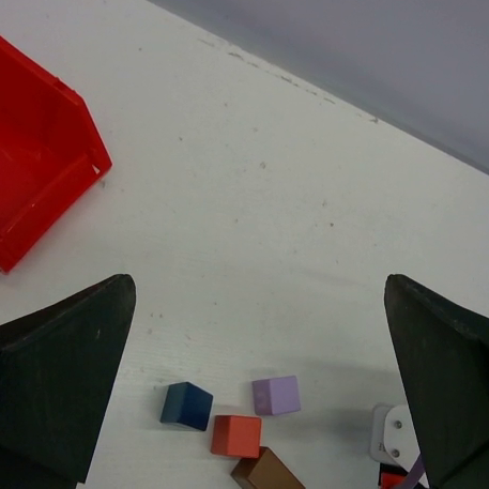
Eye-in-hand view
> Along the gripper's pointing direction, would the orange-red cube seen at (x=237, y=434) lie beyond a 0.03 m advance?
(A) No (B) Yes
(A) No
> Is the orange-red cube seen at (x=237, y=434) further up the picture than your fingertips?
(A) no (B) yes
(A) no
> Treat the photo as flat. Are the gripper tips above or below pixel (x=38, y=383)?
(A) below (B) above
(B) above
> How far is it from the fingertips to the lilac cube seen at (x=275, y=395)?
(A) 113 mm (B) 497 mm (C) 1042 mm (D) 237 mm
(D) 237 mm
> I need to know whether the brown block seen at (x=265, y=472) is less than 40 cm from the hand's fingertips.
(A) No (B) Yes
(B) Yes
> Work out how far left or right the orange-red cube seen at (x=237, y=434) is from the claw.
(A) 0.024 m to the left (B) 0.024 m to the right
(A) 0.024 m to the left
